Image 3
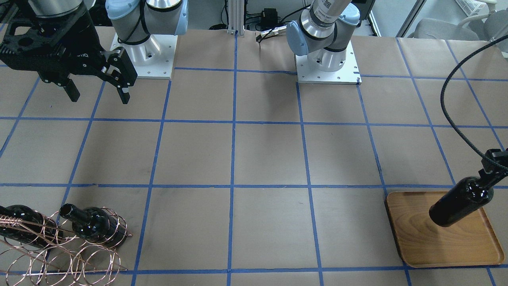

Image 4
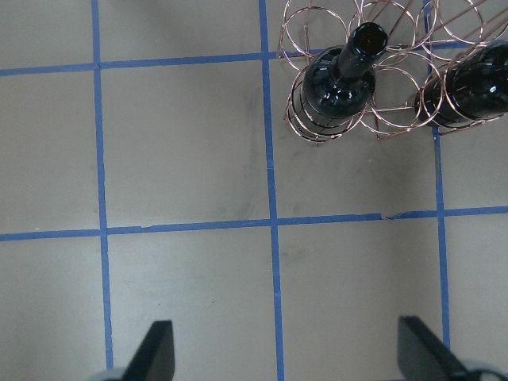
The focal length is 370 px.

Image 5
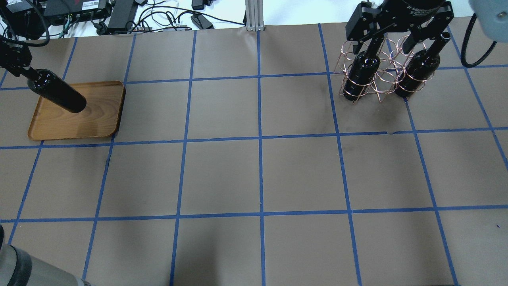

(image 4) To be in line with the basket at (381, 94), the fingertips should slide sixteen centimetres right.
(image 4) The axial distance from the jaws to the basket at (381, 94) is thirty-seven centimetres.
